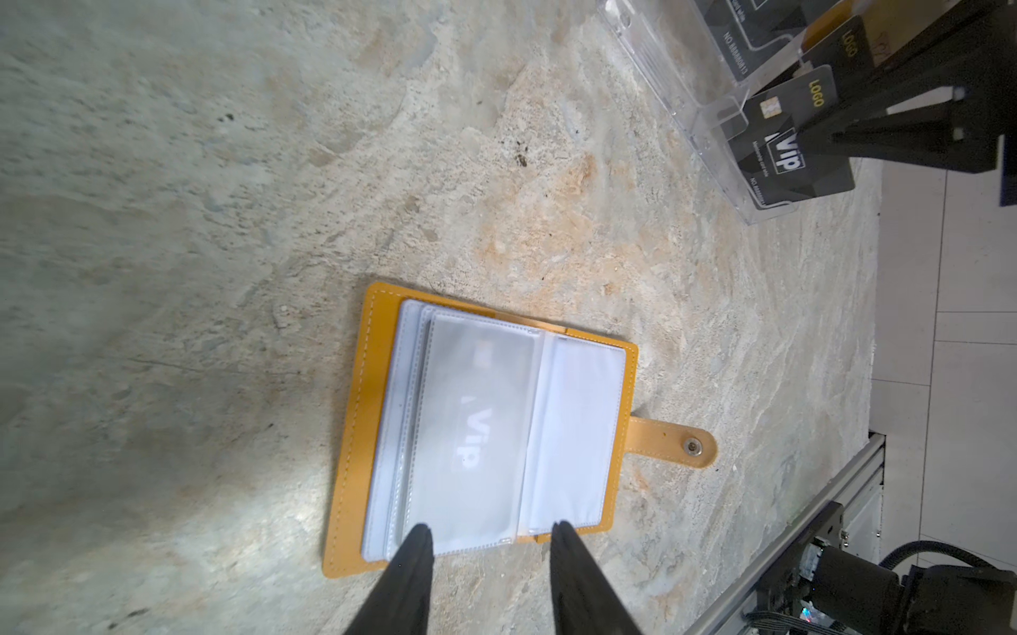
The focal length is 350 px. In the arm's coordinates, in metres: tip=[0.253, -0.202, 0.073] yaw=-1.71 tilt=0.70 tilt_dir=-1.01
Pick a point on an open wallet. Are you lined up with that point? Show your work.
Open wallet: pixel (353, 429)
Going straight down, the gripper lands at: (418, 463)
Gap right in the picture ≈ -0.023 m
Gap up in the picture ≈ 0.016 m
Picture right, in the arm's axes = (cos(yaw), sin(yaw)) = (cos(-1.71), sin(-1.71)) = (-0.139, -0.990)
Picture up, in the arm's axes = (-sin(yaw), cos(yaw)) = (0.990, -0.139)
Move = gap right * picture right + gap up * picture up = -0.023 * (-0.139, -0.990) + 0.016 * (0.990, -0.139) = (0.019, 0.021) m
Target = tip + move = (0.253, -0.202) + (0.019, 0.021) = (0.272, -0.181) m
Length of the move = sqrt(0.019^2 + 0.021^2) = 0.028 m
Lined up (within 0.02 m)? 0.028 >= 0.02, so no
